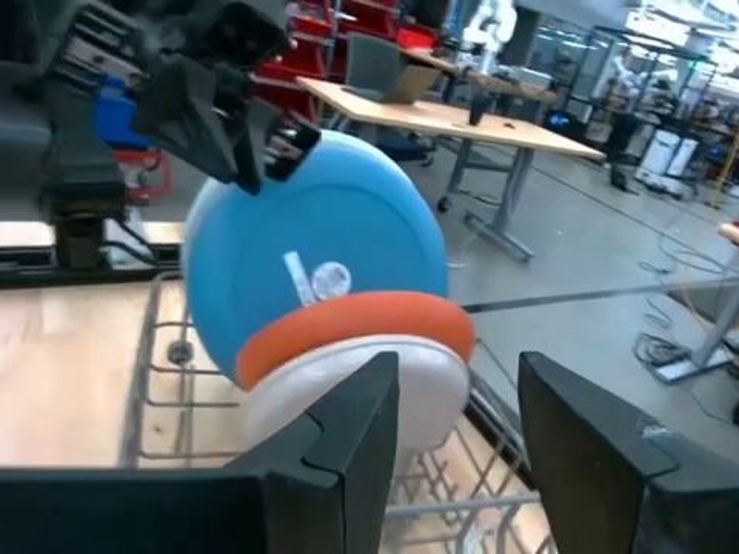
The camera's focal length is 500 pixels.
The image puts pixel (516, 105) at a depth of 3.5 metres.
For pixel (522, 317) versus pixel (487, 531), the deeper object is pixel (522, 317).
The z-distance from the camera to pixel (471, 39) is 3.3 metres.
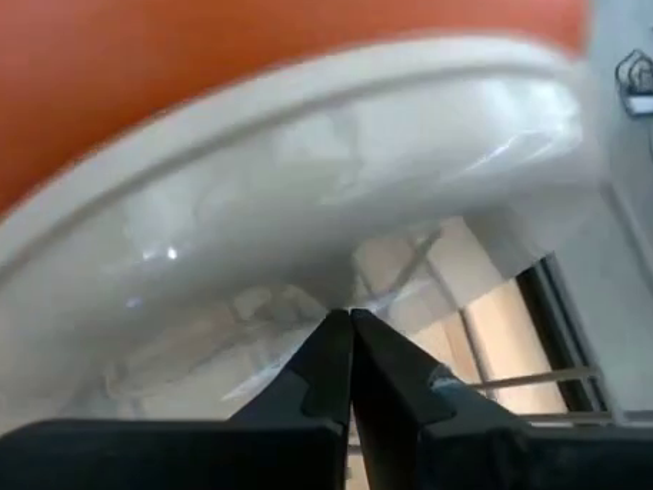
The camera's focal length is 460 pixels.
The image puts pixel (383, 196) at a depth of 0.1 metres.
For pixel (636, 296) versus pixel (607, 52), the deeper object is pixel (607, 52).
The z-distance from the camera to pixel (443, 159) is 0.1 metres.
